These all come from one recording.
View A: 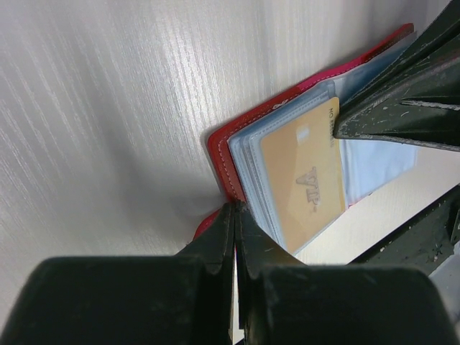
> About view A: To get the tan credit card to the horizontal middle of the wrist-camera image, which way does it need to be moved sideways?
left
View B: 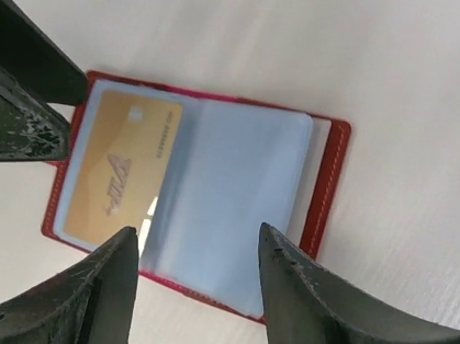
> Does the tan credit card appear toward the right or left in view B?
left
